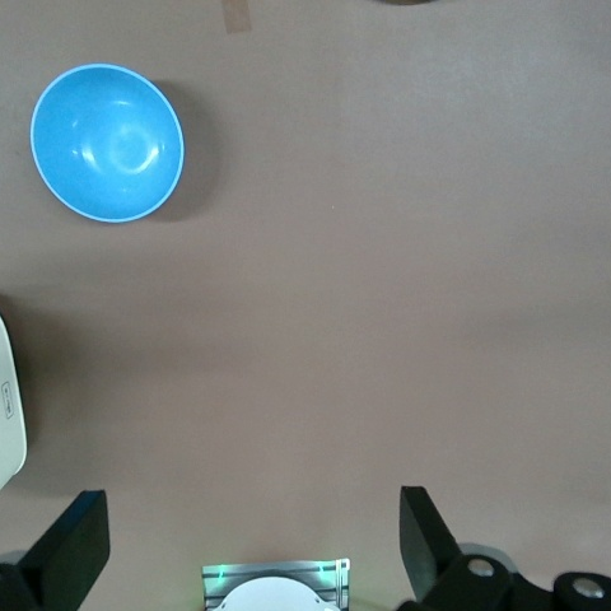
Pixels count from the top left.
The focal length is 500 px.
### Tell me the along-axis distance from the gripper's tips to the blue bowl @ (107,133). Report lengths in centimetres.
33.2

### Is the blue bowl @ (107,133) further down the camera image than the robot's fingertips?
no

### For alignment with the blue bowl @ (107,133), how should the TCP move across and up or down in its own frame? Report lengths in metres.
left: 0.166, then up: 0.207

